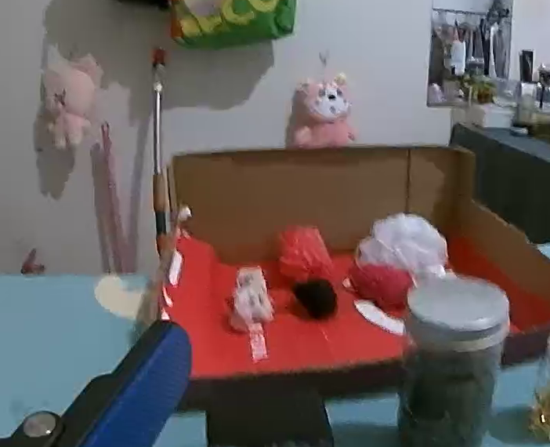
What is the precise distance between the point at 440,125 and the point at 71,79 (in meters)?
1.123

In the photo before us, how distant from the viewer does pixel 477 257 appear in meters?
0.525

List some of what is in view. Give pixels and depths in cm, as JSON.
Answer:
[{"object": "black pompom", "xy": [315, 297], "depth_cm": 44.6}, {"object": "tall jar", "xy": [454, 379], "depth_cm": 22.8}, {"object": "white puff", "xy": [403, 238], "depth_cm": 50.2}, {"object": "cardboard box", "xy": [533, 262], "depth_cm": 41.7}, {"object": "black box", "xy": [270, 442], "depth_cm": 23.1}]

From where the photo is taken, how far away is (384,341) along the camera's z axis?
412 mm

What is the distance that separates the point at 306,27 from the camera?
1295mm

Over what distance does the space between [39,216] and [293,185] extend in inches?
46.22

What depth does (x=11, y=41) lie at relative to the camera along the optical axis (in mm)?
1235

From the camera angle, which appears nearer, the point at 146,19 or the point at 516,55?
the point at 146,19

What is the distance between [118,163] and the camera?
138.6 centimetres

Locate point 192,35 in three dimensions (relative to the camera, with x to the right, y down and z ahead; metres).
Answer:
(-0.223, -0.456, 1.126)

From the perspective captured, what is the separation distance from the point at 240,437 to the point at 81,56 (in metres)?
1.313

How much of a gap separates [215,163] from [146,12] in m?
0.934

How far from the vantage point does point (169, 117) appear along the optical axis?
4.441 feet

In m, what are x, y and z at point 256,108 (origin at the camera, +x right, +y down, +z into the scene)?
(-0.059, -0.328, 1.366)

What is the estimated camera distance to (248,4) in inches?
42.58

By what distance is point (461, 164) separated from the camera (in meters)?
0.550

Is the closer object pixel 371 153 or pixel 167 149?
pixel 371 153

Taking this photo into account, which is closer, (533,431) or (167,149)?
(533,431)
